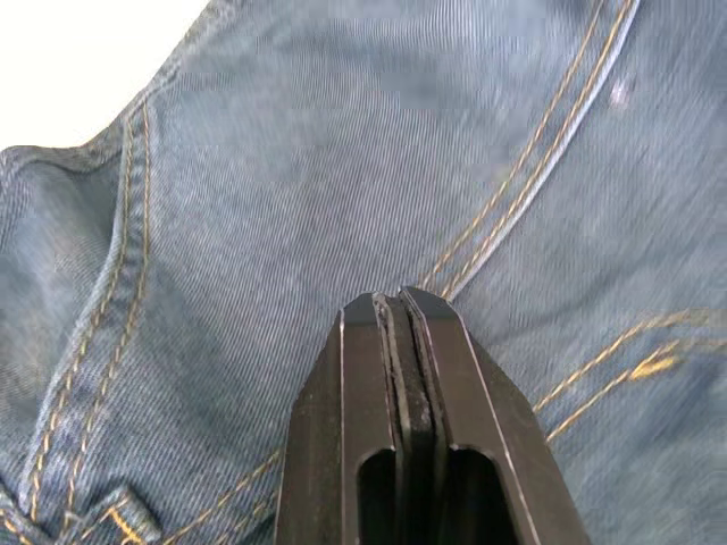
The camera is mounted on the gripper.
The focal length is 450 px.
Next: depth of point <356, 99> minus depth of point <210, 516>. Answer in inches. 1.7 inches behind.
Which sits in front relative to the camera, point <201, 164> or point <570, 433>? That would be point <570, 433>.
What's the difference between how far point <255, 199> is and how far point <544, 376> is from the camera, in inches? 0.9 inches behind.
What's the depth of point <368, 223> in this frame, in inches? Point <368, 223> sits about 4.3 inches away.
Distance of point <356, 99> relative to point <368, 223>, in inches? They're about 1.5 inches apart.
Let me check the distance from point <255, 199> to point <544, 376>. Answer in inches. approx 3.1 inches
